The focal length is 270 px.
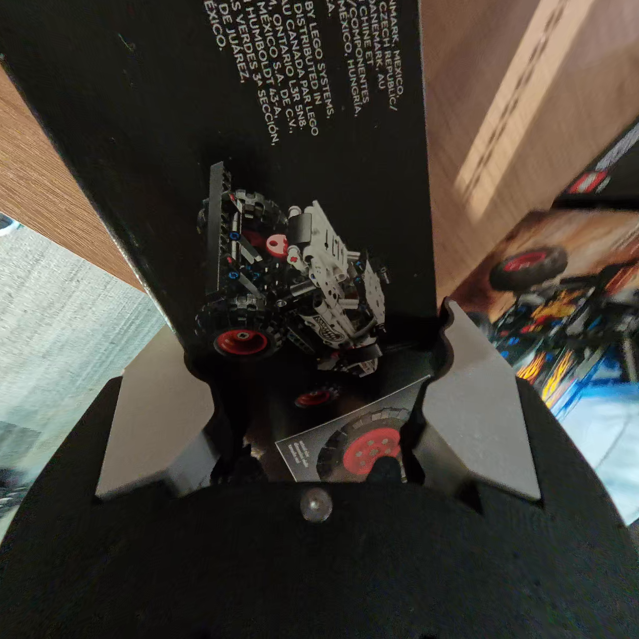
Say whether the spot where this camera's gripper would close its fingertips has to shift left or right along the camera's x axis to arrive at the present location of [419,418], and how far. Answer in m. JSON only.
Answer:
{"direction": "right", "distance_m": 0.027}

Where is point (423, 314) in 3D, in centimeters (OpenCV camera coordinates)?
(3.9, -0.2, 10.0)

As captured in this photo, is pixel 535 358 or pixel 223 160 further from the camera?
pixel 535 358

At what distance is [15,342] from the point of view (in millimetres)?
770

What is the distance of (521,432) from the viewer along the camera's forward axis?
0.067 metres

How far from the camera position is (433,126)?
212mm

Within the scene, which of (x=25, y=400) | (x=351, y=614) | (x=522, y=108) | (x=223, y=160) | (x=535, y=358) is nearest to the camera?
(x=351, y=614)

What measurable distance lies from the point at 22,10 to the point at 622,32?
15.65 inches

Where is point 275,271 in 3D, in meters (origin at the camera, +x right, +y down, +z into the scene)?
(-0.013, -0.014, 0.078)

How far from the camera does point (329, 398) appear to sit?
0.341ft

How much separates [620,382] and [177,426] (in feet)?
0.742

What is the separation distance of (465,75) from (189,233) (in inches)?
10.08

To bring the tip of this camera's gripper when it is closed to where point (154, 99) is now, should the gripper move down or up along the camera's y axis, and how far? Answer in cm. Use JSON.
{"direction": "up", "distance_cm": 3.1}

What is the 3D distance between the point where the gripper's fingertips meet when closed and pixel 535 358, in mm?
165

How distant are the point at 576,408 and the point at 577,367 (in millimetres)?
27

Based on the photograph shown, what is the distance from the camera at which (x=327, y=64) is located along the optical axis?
6.2 cm

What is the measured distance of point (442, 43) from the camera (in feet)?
0.626

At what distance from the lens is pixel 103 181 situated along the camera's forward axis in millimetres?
60

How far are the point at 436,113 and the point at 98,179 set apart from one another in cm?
24.2

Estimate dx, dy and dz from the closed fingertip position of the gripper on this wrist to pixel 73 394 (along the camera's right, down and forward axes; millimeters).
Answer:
(-807, 261, 725)

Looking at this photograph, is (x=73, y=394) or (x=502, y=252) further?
(x=73, y=394)

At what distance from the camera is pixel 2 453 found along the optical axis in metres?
0.889

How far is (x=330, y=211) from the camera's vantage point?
0.248 ft

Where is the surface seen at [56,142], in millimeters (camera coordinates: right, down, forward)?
(-55, -37, 56)

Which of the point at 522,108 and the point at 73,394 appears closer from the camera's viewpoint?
the point at 522,108

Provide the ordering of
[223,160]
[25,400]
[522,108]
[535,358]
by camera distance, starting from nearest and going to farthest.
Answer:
[223,160]
[535,358]
[522,108]
[25,400]

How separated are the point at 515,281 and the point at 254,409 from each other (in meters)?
0.251
